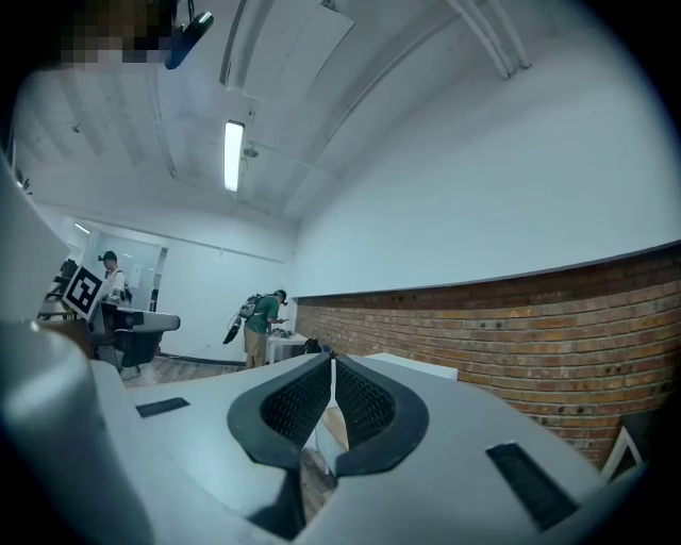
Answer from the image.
Camera distance of point (213, 182)?
=> 2.45 meters
Camera distance of point (248, 205)?
=> 2.94 meters
Camera distance of point (441, 303)?
=> 0.93 meters
Camera distance of point (306, 296)?
=> 2.44 meters
Camera distance of point (333, 198)?
=> 2.29 meters
Camera distance of point (436, 148)?
=> 0.93 meters
